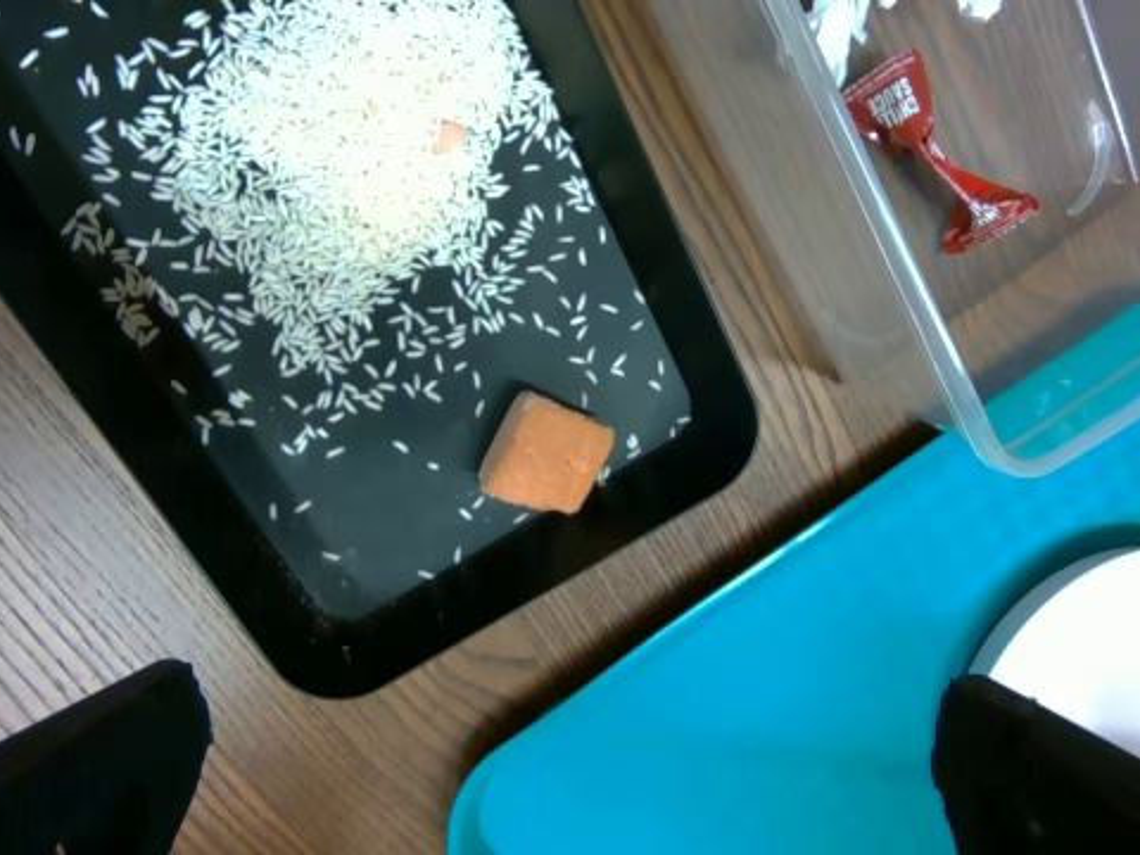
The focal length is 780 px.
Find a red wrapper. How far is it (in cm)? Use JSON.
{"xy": [889, 98], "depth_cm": 27.8}
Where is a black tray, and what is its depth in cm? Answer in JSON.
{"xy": [350, 592], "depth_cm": 29.3}
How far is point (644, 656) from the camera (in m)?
0.324
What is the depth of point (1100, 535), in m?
0.363
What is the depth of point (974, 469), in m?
0.341
